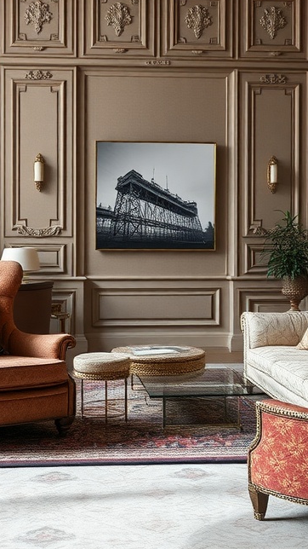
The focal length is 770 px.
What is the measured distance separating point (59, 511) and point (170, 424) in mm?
1477

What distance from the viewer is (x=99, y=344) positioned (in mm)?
6754

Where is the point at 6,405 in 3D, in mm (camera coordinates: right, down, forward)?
(-761, 672, 4000)

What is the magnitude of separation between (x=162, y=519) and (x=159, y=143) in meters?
4.29

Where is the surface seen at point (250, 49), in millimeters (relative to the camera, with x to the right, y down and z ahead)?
(852, -1986, 6698)

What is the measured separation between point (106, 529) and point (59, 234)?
4.06m

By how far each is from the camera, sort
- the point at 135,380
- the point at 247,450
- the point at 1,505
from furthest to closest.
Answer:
the point at 135,380, the point at 247,450, the point at 1,505

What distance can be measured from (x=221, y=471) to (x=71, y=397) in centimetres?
101

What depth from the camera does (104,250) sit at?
6.73 metres

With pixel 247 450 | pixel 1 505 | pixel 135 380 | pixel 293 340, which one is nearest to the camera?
pixel 1 505

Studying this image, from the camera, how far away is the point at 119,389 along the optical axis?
18.1 feet

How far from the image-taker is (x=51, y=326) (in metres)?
6.68

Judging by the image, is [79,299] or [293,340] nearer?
[293,340]

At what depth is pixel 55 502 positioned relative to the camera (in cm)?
316

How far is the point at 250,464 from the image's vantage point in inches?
117

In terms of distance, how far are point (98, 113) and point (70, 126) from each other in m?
0.27

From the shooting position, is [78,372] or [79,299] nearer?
[78,372]

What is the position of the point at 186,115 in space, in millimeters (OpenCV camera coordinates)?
(289, -1402, 6733)

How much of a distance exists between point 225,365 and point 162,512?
3.35 meters

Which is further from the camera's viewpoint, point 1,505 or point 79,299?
point 79,299

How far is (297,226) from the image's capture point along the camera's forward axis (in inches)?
264

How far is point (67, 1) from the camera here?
658 cm

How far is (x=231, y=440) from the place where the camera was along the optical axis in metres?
4.12
